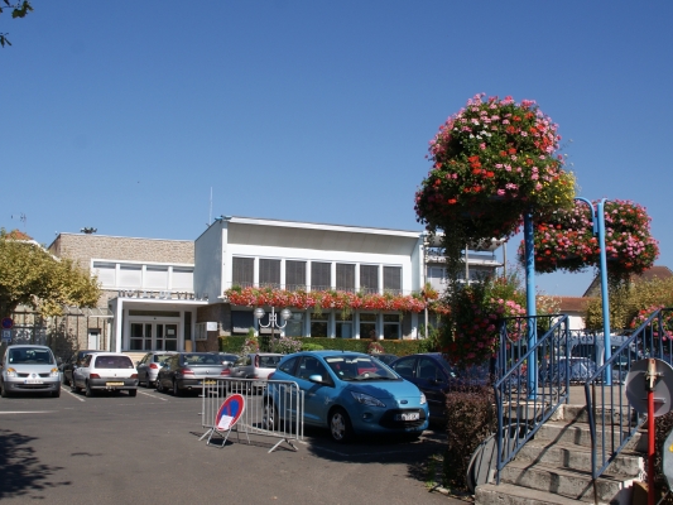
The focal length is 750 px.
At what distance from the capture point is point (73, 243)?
44.4 m

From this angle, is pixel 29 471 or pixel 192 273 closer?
pixel 29 471

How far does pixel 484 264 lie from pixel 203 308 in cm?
1773

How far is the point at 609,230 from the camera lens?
527 inches

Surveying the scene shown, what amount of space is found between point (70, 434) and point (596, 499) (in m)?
9.43

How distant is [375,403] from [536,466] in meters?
4.39

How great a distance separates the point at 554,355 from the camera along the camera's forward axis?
29.7 feet

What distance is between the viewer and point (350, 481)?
367 inches

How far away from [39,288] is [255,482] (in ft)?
104

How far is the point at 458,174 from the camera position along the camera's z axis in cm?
935

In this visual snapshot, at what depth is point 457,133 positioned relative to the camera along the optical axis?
31.7 feet

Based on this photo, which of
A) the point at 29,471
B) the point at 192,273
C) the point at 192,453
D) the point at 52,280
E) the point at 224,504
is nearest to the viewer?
the point at 224,504

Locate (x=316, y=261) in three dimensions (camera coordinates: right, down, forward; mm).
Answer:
(-1151, 536, 42291)

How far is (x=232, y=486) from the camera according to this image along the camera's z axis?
891 cm

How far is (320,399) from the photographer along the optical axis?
13093 mm

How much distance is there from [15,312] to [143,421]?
27134 millimetres

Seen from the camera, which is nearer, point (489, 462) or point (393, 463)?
point (489, 462)

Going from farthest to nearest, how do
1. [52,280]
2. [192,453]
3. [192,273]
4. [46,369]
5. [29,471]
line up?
[192,273]
[52,280]
[46,369]
[192,453]
[29,471]

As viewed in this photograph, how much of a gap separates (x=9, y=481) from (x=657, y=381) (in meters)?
7.25

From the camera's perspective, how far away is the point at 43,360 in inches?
892

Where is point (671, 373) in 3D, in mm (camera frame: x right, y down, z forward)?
(2844, 1028, 6567)

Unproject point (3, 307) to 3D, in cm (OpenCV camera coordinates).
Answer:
(-1735, 286, 3800)

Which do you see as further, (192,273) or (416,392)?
(192,273)
